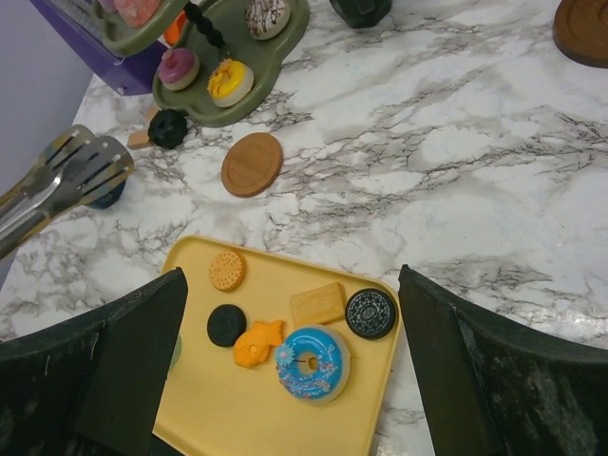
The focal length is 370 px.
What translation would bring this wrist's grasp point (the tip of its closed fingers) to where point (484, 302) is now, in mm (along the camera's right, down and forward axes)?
(156, 42, 165)

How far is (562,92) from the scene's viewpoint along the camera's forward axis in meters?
0.34

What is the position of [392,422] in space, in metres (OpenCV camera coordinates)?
(0.073, 0.163, 0.315)

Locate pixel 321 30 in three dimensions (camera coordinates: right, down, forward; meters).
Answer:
(0.021, -0.275, 0.511)

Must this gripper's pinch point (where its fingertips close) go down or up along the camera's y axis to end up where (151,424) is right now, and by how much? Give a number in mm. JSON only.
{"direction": "down", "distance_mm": 41}

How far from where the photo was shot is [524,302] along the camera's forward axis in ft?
0.99

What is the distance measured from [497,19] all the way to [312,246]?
0.32m

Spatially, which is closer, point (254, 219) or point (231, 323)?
point (231, 323)

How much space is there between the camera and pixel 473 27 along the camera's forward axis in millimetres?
408

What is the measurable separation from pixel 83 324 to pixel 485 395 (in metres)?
0.10

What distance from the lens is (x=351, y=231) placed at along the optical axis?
0.39m

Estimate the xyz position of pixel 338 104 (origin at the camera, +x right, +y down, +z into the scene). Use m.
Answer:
(0.039, -0.154, 0.455)

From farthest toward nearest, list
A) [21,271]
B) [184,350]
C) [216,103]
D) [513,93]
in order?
[21,271] → [216,103] → [184,350] → [513,93]

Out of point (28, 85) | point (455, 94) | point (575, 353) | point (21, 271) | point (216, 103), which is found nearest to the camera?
point (575, 353)

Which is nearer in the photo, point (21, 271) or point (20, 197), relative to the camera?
point (20, 197)

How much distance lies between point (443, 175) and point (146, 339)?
326 millimetres

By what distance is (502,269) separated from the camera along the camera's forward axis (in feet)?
1.04

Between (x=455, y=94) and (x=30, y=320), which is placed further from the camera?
(x=30, y=320)

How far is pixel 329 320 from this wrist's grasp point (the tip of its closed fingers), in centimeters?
22.2

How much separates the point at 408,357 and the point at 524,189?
0.18 metres

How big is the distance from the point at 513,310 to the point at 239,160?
352mm

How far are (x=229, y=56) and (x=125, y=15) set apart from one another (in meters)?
0.16

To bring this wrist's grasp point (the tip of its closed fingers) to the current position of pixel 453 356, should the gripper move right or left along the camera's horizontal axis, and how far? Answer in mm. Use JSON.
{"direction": "right", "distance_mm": 44}

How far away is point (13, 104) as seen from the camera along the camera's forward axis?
0.68 metres

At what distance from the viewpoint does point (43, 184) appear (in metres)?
0.29

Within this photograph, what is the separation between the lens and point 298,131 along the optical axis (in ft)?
1.53

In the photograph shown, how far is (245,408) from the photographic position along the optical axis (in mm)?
374
